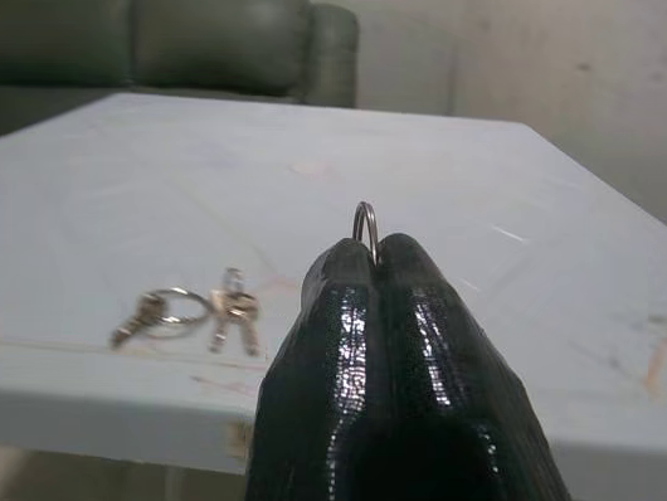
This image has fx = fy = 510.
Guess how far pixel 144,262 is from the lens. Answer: Measured from the camera, pixel 144,262 is 359 millimeters away.
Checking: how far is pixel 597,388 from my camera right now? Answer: The scene depth at pixel 597,388 is 275 millimeters.
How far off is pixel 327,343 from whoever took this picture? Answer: The camera sees pixel 327,343 at a depth of 65 millimeters.
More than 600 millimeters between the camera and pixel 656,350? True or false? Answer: False
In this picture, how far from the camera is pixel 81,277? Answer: Relative to the camera, pixel 81,277 sits at a depth of 333 millimeters.
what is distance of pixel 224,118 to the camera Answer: The z-distance from the camera to pixel 224,118 is 857 millimeters.
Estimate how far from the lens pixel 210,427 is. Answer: From where the picture was taken, pixel 210,427 is about 247 millimeters away.
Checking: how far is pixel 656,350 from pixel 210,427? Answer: Going straight from pixel 656,350 to pixel 210,427 covers 265 millimeters.
